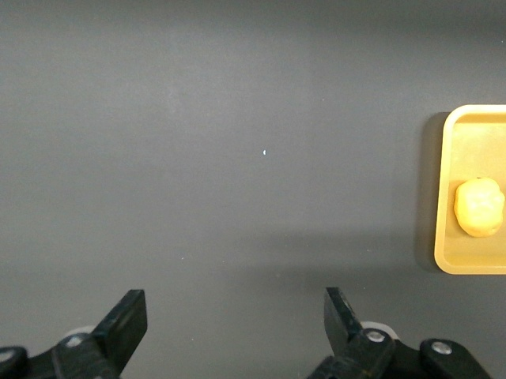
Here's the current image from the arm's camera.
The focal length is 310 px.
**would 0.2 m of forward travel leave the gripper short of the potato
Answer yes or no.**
Yes.

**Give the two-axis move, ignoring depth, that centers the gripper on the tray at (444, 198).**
0.299 m right and 0.027 m up in the gripper's frame.

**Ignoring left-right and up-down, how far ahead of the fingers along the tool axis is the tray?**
Looks like 0.305 m.

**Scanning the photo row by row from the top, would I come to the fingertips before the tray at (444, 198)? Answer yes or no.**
No.

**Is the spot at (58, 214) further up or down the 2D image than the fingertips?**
The spot at (58, 214) is further up in the 2D image.

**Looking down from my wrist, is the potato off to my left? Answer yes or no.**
No.

